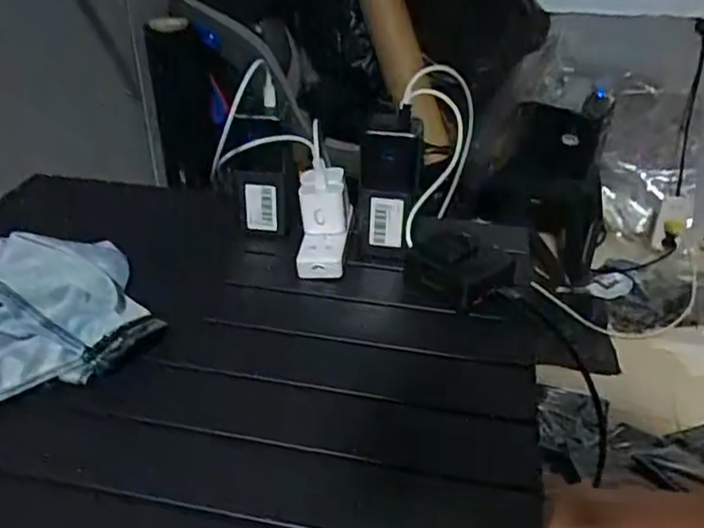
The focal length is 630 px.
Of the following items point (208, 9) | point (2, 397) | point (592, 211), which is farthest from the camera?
point (592, 211)

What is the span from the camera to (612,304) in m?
1.265

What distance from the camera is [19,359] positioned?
45.3cm

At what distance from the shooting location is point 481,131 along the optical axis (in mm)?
1189

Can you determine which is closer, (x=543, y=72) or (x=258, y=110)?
(x=258, y=110)

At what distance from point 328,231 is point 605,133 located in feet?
3.214

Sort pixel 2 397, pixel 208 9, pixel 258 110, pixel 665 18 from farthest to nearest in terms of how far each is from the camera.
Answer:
pixel 665 18
pixel 208 9
pixel 258 110
pixel 2 397

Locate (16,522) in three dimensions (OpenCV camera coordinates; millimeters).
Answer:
(-199, 153, 373)

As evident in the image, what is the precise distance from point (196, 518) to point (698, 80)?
4.465ft

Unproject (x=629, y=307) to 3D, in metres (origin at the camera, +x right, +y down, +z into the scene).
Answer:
(0.553, 0.088, 1.255)

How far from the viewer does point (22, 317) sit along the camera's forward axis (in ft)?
1.557

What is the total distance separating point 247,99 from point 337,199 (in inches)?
5.01

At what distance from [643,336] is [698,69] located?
0.572 meters

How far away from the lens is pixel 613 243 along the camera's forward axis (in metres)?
1.454

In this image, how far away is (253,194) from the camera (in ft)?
2.061

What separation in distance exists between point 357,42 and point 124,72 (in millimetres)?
479

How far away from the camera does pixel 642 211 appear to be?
4.789ft

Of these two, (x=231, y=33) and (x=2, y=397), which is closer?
(x=2, y=397)

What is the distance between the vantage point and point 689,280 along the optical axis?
4.399 feet

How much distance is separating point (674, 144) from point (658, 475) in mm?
859

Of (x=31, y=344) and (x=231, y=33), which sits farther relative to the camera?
(x=231, y=33)

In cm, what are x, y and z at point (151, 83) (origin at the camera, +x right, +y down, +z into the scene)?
(-40.1, -36.1, 125.7)

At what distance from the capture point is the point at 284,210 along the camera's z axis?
0.648 metres
